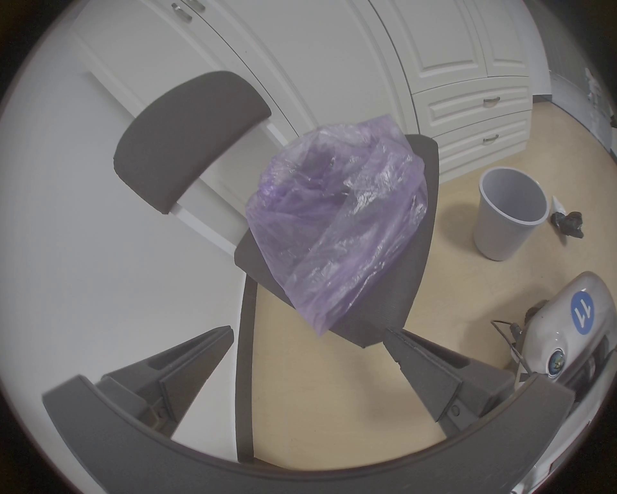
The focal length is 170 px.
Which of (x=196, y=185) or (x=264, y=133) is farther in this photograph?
(x=196, y=185)

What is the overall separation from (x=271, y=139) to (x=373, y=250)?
1.607 feet

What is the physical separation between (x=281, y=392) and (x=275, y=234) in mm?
674

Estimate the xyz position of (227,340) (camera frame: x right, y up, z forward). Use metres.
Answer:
(-0.047, -0.053, 0.082)

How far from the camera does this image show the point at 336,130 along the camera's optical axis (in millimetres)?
296

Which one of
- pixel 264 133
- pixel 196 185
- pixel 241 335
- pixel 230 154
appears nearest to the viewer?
pixel 264 133

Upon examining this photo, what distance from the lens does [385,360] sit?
43.7 cm

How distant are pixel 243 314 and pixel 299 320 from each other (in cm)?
30.3

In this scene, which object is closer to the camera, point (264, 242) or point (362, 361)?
point (264, 242)

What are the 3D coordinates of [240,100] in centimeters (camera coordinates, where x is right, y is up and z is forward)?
(-16.8, 36.8, 31.2)

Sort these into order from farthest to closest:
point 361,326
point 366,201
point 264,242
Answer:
point 264,242 > point 366,201 > point 361,326

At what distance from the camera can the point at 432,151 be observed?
22.5cm

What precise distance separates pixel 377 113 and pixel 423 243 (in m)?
0.510

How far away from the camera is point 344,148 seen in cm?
26.1

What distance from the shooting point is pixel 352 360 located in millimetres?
493

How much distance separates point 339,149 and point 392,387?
0.640 metres

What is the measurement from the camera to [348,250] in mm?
156

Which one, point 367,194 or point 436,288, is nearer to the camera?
point 367,194

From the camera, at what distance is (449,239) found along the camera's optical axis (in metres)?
0.518

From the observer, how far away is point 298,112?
423mm

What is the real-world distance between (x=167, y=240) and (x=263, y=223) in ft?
1.998

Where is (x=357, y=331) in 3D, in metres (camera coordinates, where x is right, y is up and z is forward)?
(0.047, -0.080, 0.146)

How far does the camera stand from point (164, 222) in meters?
0.565
